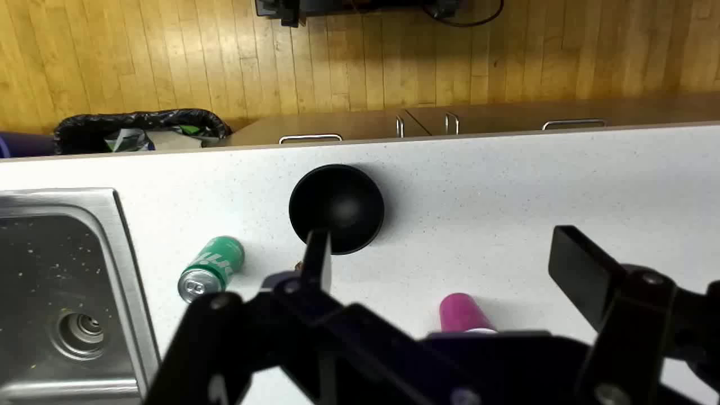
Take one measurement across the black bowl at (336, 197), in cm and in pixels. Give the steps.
Actual span ~ 12.3 cm
Edges: (293, 190), (380, 226)
Span in the image = sqrt((380 - 293)**2 + (226 - 190)**2) = 94 px
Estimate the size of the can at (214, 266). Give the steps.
Actual span ~ 10.6 cm
Edges: (185, 300), (237, 241)
Span in the image = sqrt((237 - 185)**2 + (300 - 241)**2) = 79 px
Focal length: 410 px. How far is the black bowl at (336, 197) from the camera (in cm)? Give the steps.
Distance = focal length * actual span / span in the image = 410 * 12.3 / 94 = 53.6 cm
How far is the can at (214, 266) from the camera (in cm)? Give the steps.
Distance = focal length * actual span / span in the image = 410 * 10.6 / 79 = 55.0 cm
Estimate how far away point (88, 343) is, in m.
0.824
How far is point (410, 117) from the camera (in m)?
1.186
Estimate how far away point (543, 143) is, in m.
0.565
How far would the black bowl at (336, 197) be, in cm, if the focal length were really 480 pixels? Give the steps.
Distance = focal length * actual span / span in the image = 480 * 12.3 / 94 = 62.8 cm
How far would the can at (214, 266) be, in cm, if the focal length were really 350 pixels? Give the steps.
Distance = focal length * actual span / span in the image = 350 * 10.6 / 79 = 47.0 cm
